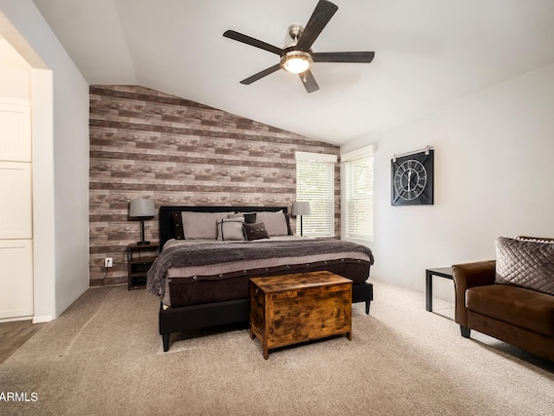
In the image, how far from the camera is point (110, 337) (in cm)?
256

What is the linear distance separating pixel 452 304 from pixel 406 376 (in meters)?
1.95

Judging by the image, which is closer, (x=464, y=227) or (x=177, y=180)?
(x=464, y=227)

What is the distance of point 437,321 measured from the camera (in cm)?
292

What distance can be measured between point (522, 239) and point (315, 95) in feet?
9.35

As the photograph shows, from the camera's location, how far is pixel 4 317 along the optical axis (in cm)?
289

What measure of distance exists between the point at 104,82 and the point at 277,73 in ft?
9.08

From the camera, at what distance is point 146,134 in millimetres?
4532

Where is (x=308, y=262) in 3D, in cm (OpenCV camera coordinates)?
(33, 57, 287)

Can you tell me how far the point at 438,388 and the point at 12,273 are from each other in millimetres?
4010

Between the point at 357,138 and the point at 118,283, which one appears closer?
the point at 118,283

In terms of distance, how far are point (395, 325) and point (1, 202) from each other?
13.9 ft

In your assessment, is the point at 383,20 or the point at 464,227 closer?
the point at 383,20

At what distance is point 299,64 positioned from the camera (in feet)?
7.98

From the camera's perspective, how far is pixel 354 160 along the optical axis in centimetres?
528

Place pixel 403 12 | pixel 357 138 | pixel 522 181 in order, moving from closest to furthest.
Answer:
pixel 403 12 < pixel 522 181 < pixel 357 138

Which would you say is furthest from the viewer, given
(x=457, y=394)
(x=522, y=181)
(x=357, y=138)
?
(x=357, y=138)

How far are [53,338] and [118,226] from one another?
2103mm

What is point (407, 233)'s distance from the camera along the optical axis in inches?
163

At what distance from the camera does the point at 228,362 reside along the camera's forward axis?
2.12 metres

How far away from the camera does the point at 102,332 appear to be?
105 inches

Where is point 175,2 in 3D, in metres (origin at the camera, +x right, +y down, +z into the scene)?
(-0.93, -1.90, 2.56)

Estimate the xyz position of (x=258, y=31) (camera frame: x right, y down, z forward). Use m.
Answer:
(-0.18, -1.76, 2.76)
